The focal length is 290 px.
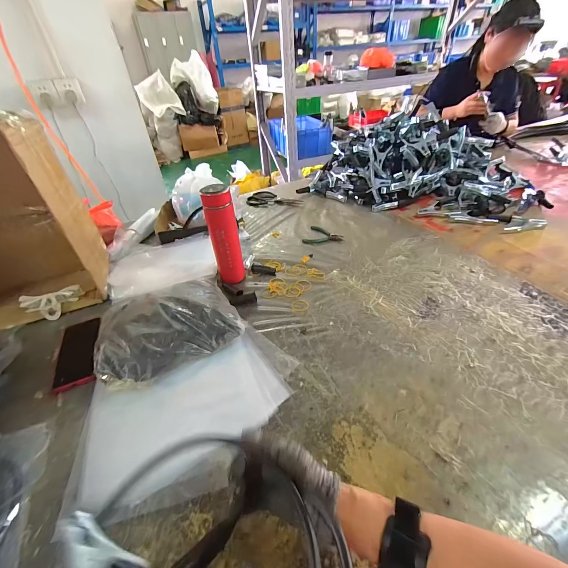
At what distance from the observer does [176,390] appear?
49.1cm

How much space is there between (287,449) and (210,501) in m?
0.167

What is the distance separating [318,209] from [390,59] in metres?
2.034

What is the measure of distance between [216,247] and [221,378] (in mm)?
293

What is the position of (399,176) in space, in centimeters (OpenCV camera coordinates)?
(41.7, -38.7, 103.8)

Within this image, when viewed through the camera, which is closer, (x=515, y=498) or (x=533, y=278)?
(x=515, y=498)

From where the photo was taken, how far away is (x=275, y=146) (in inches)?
94.89

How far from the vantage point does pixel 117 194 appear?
1392 millimetres

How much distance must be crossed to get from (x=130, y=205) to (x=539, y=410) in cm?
165.5

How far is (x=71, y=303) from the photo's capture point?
67.2 cm

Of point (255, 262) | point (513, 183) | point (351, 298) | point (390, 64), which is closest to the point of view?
point (351, 298)

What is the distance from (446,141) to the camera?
0.961 meters

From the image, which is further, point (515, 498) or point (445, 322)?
point (445, 322)

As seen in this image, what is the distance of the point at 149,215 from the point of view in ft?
3.157

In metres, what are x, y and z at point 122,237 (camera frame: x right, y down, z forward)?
(-0.483, -0.139, 0.862)

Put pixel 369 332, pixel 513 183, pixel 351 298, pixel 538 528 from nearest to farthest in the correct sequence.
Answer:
pixel 538 528 < pixel 369 332 < pixel 351 298 < pixel 513 183

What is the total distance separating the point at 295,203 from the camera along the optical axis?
3.486ft

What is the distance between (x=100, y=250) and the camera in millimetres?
739

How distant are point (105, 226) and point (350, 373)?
781 mm

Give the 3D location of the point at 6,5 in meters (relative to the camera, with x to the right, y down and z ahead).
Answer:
(-0.930, -0.934, 0.965)

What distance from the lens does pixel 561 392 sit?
1.483 ft

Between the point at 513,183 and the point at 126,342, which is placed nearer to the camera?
the point at 126,342

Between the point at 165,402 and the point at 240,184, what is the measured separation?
2146mm
